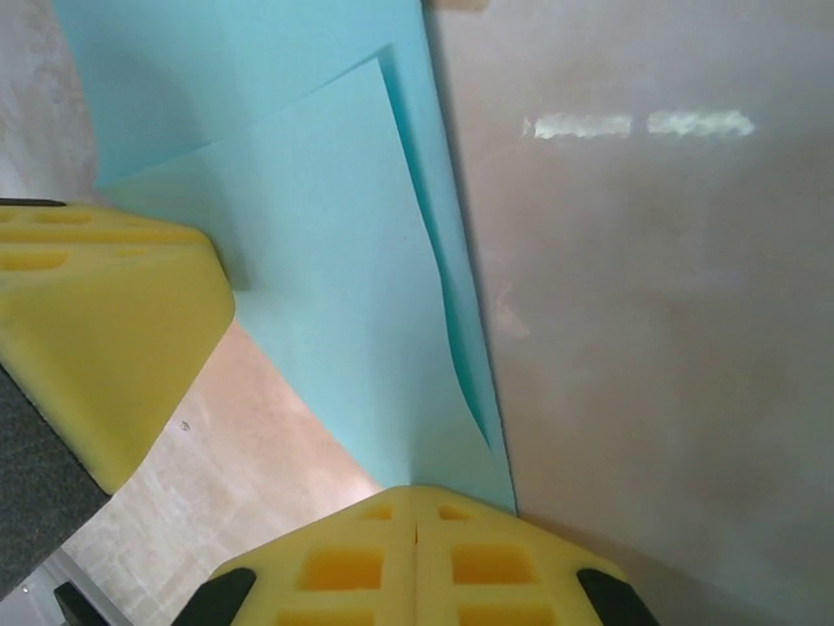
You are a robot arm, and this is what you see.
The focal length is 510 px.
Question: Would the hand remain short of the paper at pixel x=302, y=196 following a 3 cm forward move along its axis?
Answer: nope

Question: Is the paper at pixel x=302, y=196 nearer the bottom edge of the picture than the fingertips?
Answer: nope

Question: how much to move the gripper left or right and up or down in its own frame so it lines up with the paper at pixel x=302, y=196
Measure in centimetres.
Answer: 1.9 cm left, 5.4 cm up

